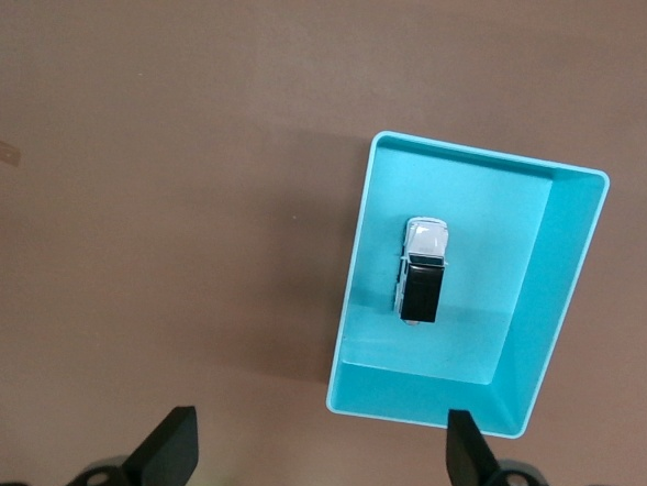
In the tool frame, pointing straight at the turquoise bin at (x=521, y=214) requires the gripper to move up.
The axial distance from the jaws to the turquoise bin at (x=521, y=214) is 14.8 inches.
